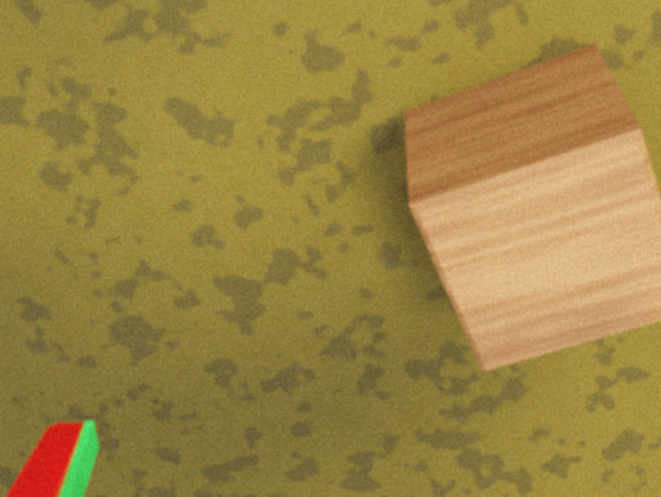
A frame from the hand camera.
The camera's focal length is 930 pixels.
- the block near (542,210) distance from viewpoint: 163 mm.
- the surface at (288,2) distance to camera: 187 mm.
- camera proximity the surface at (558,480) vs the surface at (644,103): The surface at (644,103).
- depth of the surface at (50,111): 203 mm.
